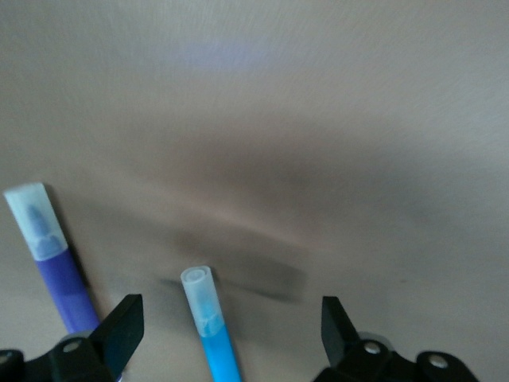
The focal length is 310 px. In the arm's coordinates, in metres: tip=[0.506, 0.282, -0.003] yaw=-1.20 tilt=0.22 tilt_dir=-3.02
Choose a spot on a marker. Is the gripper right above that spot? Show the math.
Marker: at (196, 278)
Spot straight below the gripper: (236, 301)
Gap right in the image ≈ -0.020 m
Gap up in the image ≈ 0.018 m
Image right, in the arm's axes = (cos(yaw), sin(yaw)) = (cos(-1.20), sin(-1.20)) = (0.362, -0.932)
Image up, in the arm's axes = (-sin(yaw), cos(yaw)) = (0.932, 0.362)
Move = gap right × image right + gap up × image up = -0.020 × (0.362, -0.932) + 0.018 × (0.932, 0.362) = (0.010, 0.025) m
Target = tip + move = (0.506, 0.282) + (0.010, 0.025) = (0.516, 0.307) m
Length of the move = √(0.010² + 0.025²) = 0.027 m
Lined up (within 0.02 m)? 0.027 ≥ 0.02, so no
